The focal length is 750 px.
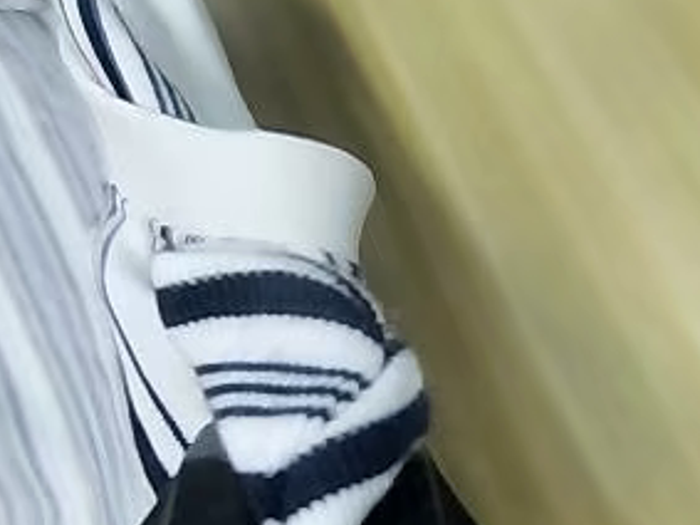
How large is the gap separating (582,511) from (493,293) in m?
0.067

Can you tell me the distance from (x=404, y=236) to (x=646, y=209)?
0.069 metres

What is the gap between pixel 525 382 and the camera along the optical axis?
0.207 meters

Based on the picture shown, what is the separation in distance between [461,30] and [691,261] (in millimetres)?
108

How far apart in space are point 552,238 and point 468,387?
5.0 centimetres

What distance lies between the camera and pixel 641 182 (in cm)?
22.2

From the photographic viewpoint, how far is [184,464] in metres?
0.067

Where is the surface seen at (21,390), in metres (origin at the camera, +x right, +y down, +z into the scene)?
(-0.109, 0.042, 0.242)

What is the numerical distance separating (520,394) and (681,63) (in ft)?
0.357

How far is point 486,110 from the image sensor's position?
247mm

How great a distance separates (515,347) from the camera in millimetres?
212

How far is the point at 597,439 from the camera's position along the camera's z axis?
19.6cm

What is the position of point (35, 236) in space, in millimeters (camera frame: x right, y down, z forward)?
(-110, -9, 265)

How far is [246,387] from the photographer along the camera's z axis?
68mm

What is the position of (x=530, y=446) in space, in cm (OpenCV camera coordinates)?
(4.9, 5.0, 19.9)

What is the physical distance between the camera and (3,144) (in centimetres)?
28.5

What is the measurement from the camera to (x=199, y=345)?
0.071 m

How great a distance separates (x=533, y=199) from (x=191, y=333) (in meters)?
0.174
